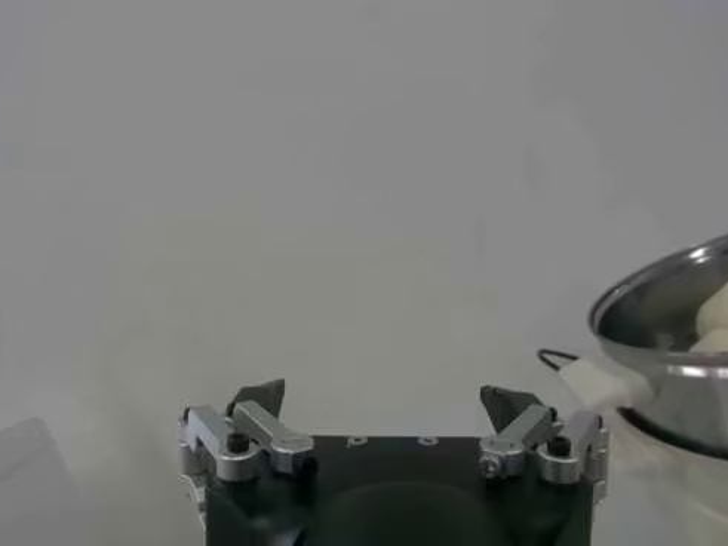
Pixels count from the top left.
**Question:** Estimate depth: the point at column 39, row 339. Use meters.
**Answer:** Maybe 0.723 m.

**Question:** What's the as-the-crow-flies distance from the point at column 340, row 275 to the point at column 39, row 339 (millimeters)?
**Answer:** Around 467 mm.

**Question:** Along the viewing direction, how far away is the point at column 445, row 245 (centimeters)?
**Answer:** Roughly 68.0 cm.

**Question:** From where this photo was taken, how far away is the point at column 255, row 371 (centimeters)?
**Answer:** It's about 71.1 cm away.

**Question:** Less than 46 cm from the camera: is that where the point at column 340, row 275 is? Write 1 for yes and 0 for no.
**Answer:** 0

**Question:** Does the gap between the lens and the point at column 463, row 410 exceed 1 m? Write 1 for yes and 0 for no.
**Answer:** 0

